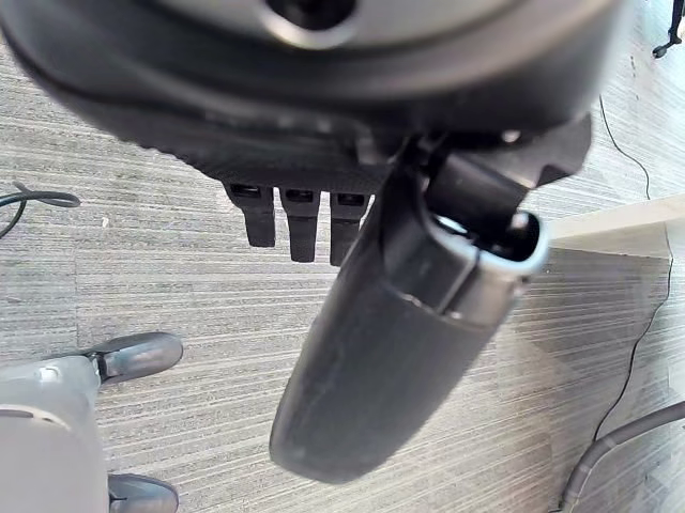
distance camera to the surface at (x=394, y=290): 5.6 centimetres
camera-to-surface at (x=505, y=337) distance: 94.0 centimetres
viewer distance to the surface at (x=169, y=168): 60.9 centimetres
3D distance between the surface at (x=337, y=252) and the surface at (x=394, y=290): 11.7 centimetres
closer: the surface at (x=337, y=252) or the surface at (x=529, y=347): The surface at (x=337, y=252)
